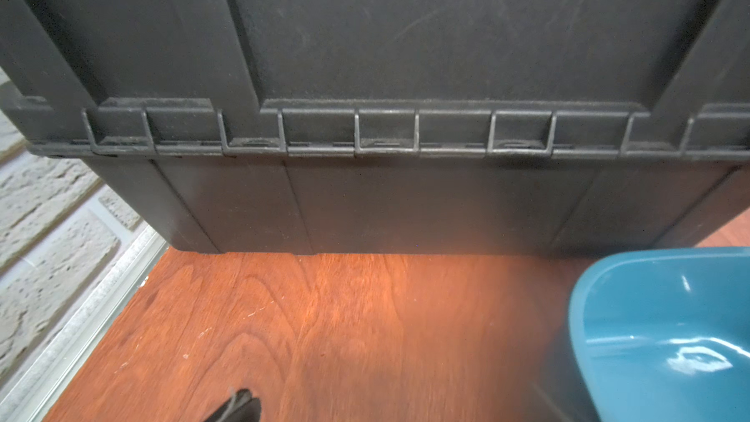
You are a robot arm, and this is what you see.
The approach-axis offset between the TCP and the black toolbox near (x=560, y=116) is 61 mm.
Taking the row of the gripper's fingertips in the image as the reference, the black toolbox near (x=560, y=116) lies above it.
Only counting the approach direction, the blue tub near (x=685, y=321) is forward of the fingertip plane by 58 mm.
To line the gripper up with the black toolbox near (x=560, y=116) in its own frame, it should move 68 mm right and 76 mm up.
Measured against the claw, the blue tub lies right.
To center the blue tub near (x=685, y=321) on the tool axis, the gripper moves 165 mm right and 25 mm down.
